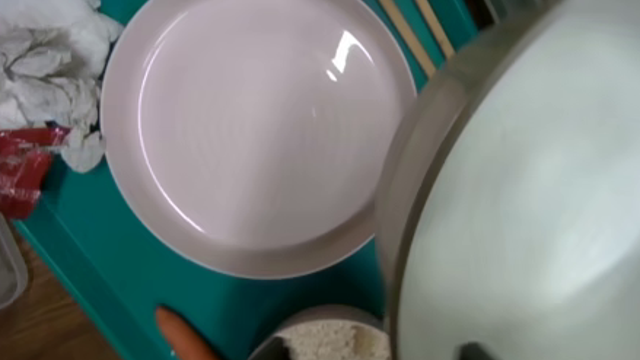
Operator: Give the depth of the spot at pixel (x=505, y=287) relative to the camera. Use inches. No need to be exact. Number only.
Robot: 5
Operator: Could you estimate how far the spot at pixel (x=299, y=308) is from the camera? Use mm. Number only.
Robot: 326
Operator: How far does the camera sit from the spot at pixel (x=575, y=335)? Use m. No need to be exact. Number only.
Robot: 0.12
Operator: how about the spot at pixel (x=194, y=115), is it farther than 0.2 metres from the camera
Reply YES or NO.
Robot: YES
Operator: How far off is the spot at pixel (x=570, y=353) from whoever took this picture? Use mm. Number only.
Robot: 124
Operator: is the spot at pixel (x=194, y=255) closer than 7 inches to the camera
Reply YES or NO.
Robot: NO
